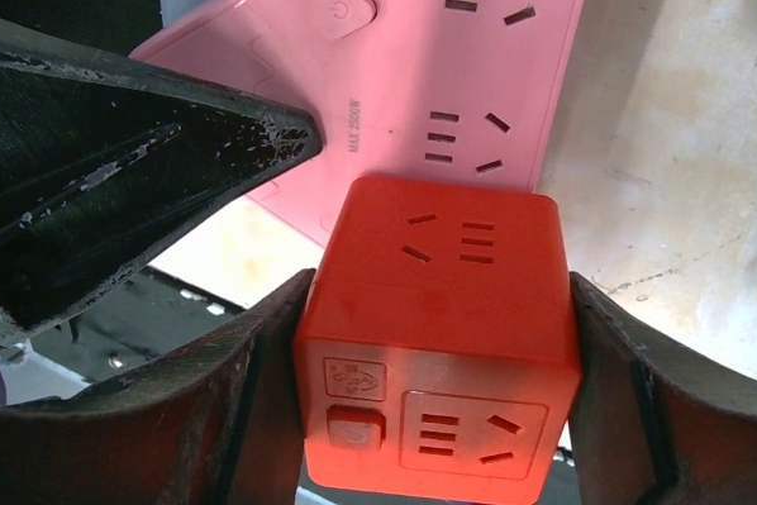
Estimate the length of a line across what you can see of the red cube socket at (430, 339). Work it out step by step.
Actual size ≈ 5.6 cm
Opposite edges: (299, 325), (578, 355)
Apparent size = √((578 − 299)² + (355 − 325)²) = 281 px
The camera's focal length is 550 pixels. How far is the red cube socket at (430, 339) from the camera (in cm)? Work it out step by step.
Depth = focal length × actual size ÷ apparent size = 550 × 5.6 ÷ 281 = 11.0 cm
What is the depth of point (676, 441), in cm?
6.8
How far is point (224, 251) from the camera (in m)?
0.261
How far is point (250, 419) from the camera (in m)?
0.087
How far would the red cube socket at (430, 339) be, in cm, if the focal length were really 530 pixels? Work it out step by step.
Depth = focal length × actual size ÷ apparent size = 530 × 5.6 ÷ 281 = 10.6 cm
